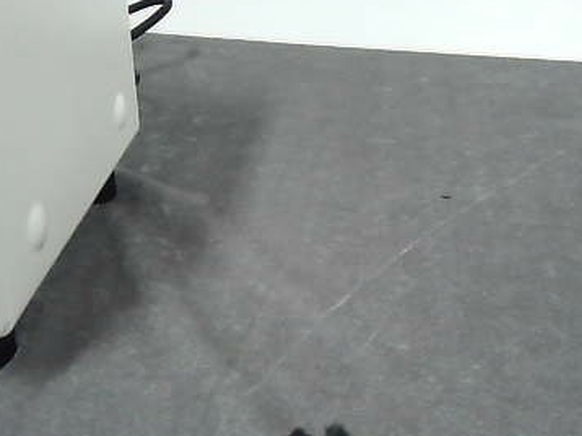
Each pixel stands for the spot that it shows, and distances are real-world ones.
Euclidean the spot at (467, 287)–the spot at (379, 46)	0.37 m
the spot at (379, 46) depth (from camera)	0.68 m
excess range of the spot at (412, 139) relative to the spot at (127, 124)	0.11 m
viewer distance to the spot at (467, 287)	0.36 m
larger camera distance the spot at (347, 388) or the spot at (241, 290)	the spot at (241, 290)
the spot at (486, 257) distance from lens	0.38 m
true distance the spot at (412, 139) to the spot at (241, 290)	0.21 m
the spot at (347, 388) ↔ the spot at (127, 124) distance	0.20 m
